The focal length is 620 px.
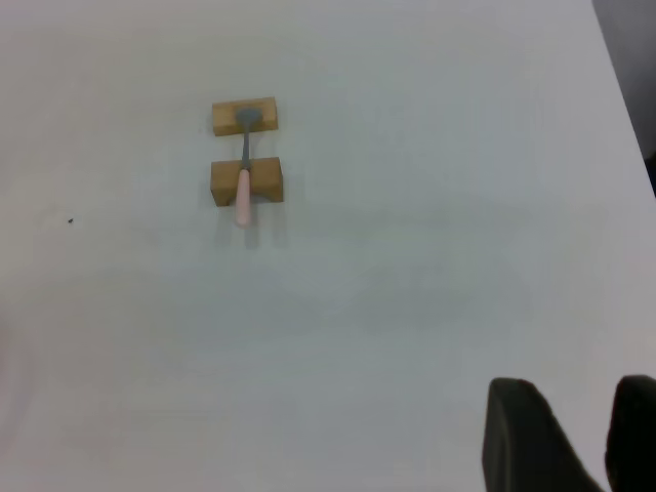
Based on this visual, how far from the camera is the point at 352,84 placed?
664 mm

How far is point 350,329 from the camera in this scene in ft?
1.737

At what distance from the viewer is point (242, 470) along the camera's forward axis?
47.7 centimetres

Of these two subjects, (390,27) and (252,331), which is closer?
(252,331)

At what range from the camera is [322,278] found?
1.818 ft

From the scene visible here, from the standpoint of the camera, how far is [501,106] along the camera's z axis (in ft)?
2.116

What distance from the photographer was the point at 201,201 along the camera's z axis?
0.597 metres

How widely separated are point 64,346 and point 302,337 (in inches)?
7.90

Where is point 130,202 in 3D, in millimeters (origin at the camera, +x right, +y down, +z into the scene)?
(-183, -47, 598)

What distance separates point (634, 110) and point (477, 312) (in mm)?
806

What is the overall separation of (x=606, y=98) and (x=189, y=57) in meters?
0.443

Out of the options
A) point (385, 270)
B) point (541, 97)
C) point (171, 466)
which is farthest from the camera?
point (541, 97)

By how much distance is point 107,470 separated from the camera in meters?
0.479

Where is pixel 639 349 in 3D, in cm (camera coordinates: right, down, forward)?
(25.9, 8.0, 51.5)

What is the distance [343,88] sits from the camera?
0.662m

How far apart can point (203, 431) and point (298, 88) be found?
364mm

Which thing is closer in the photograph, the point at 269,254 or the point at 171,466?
the point at 171,466

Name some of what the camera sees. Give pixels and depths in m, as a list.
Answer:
- spoon (244, 179): 0.571 m
